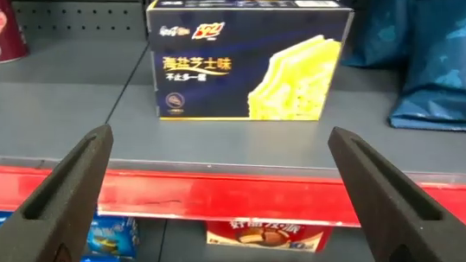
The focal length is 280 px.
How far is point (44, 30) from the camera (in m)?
0.48
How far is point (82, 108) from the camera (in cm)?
31.9
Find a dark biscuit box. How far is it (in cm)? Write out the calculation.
Pixel: (249, 61)
Edge pixels: (151, 54), (340, 54)
Apparent size = 340 - 151 = 189 px
Physical size: about 17.3 cm
Distance from the camera = focal length * physical size / apparent size = 280 * 17.3 / 189 = 25.6 cm
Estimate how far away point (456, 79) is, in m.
0.26
